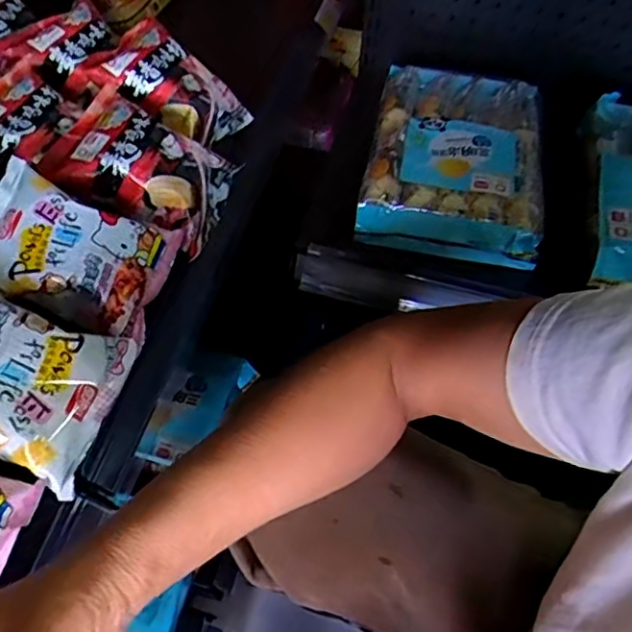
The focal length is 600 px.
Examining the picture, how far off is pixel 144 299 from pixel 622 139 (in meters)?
0.57

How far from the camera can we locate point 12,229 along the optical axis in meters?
0.51

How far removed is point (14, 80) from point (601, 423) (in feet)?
2.14

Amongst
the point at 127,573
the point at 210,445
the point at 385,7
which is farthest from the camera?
the point at 385,7

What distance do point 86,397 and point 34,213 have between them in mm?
168

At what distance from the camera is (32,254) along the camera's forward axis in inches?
19.66

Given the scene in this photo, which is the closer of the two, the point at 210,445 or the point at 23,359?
the point at 210,445

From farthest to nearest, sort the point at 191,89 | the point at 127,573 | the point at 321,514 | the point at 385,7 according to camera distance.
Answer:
the point at 385,7
the point at 191,89
the point at 321,514
the point at 127,573

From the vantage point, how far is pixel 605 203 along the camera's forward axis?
24.67 inches

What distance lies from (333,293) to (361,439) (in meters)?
0.28

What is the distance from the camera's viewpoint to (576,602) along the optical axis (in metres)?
0.30

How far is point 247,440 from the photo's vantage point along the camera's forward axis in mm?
345

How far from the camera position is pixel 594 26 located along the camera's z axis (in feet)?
2.32

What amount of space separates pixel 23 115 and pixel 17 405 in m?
0.32

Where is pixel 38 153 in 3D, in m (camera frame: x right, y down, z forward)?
(-0.273, -0.160, 0.592)

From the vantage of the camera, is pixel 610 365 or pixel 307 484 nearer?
pixel 610 365

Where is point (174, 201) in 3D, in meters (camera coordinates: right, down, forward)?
(-0.138, -0.112, 0.583)

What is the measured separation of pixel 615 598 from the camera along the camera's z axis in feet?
0.91

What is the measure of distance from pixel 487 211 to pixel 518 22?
296 mm

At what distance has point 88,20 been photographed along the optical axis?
69.4cm

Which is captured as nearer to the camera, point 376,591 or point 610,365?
point 610,365

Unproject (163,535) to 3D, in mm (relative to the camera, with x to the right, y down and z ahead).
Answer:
(-78, 113, 309)

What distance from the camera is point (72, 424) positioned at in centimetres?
45.8
